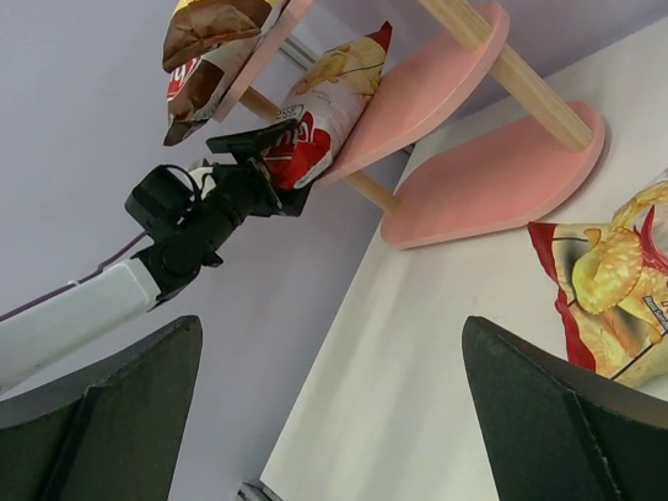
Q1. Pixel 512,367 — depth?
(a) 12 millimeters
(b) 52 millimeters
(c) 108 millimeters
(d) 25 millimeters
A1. c

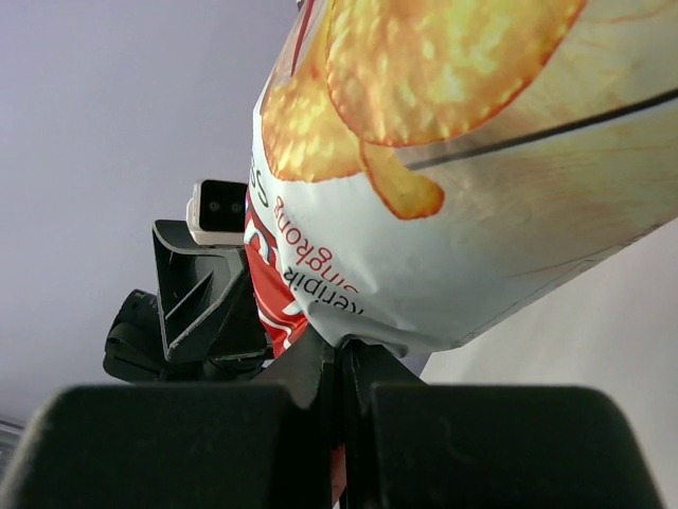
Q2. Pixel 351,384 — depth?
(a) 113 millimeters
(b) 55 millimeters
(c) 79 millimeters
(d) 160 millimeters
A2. c

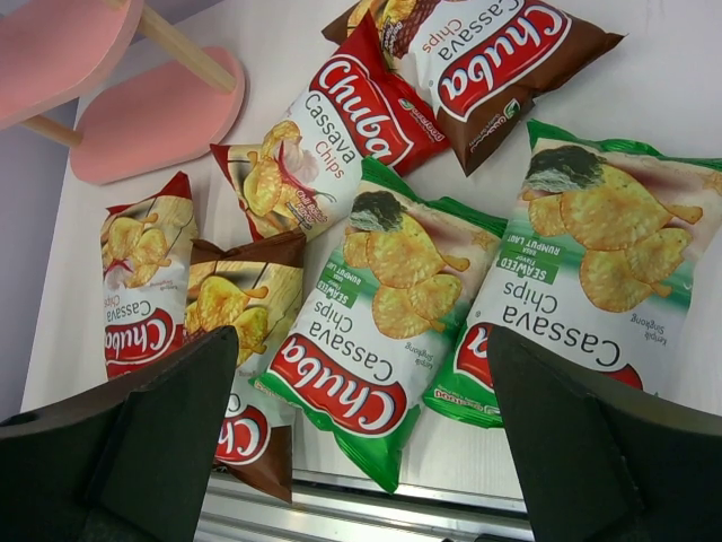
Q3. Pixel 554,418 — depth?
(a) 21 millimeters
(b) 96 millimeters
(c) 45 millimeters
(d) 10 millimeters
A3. b

